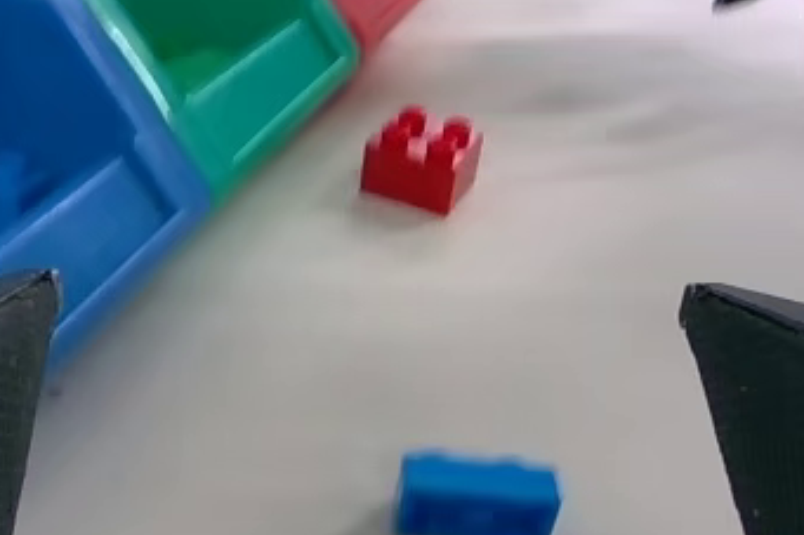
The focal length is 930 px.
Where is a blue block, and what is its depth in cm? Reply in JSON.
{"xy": [501, 503], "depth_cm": 18.8}
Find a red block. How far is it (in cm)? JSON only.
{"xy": [416, 163], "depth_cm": 30.9}
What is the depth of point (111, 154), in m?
0.220
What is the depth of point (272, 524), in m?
0.205
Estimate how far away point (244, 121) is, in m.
0.267
